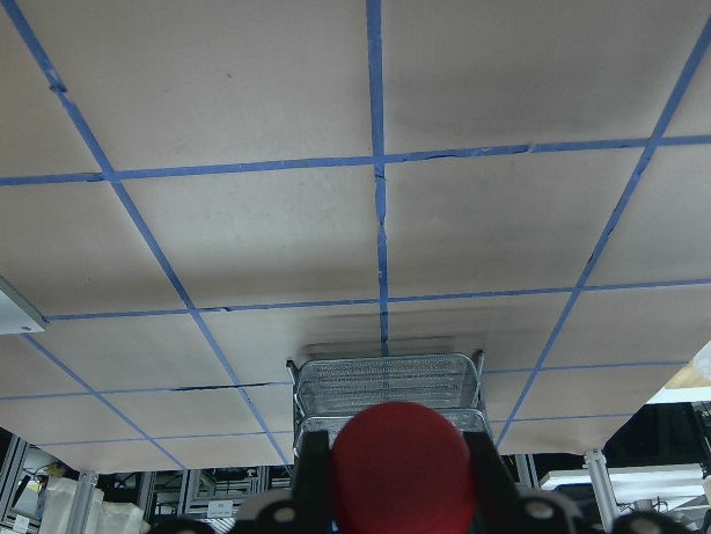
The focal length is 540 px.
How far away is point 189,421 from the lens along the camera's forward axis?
1.00 metres

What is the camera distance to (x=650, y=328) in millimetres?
738

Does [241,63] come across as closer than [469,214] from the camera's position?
Yes

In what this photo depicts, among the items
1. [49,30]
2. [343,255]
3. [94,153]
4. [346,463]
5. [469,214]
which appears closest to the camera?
[346,463]

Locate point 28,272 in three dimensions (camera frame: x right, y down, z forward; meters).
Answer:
(-0.365, 0.006, 0.596)

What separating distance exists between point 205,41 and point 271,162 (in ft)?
0.40

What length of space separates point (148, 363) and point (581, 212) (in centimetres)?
62.3

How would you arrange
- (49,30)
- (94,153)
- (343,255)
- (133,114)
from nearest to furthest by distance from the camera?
(49,30) → (133,114) → (94,153) → (343,255)

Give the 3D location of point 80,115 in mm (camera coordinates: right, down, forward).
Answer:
(-218, -120, 423)

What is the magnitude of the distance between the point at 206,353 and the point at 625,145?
0.59 meters

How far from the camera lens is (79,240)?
1.811 feet

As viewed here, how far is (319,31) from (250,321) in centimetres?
41.8

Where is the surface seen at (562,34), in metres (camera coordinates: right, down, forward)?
(0.145, -0.163, 0.375)

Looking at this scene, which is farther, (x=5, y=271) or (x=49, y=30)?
(x=5, y=271)

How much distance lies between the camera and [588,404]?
0.98 m

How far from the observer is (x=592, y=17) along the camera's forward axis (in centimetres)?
36.6

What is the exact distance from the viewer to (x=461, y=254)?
58.7cm

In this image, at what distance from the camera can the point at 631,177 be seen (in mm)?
495

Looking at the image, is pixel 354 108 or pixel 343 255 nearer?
pixel 354 108

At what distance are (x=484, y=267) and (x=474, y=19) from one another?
30.5cm

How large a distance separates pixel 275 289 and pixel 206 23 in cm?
33.3

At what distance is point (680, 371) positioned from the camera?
2.871ft

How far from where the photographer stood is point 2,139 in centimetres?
44.1
